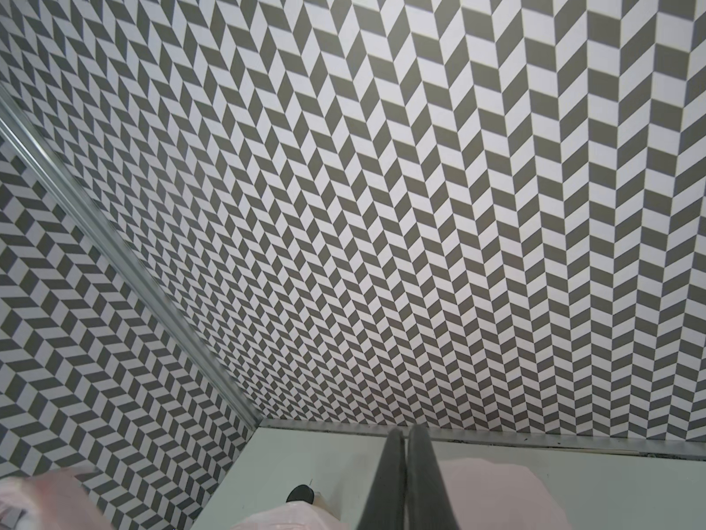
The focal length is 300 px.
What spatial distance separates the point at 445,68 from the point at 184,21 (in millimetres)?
289

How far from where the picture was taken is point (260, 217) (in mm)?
460

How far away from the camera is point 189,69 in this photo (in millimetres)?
386

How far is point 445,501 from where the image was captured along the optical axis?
6.2cm

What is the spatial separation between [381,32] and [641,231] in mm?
330

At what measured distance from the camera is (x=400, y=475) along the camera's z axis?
0.226ft

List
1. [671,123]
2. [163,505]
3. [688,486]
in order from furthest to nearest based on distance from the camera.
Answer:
1. [163,505]
2. [688,486]
3. [671,123]

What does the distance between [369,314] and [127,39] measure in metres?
0.45

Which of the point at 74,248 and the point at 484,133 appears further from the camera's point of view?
the point at 74,248

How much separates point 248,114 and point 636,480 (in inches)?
27.18

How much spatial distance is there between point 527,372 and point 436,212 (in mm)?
284

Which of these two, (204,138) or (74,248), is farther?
(74,248)

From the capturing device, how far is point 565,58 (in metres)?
0.24

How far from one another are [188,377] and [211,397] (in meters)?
0.08

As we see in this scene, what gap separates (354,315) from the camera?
1.612 feet

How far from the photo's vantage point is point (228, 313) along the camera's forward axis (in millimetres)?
618

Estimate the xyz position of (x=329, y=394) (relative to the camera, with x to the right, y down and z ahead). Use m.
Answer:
(-0.043, 0.259, 0.631)

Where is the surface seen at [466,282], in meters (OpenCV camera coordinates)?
(0.158, 0.022, 0.387)

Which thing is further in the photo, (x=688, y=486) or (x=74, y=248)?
(x=74, y=248)

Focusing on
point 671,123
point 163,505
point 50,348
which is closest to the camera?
point 671,123

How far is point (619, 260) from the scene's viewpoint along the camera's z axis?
0.994 feet

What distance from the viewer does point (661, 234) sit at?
275 millimetres

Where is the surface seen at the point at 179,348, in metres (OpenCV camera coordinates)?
(-0.396, 0.185, 0.746)
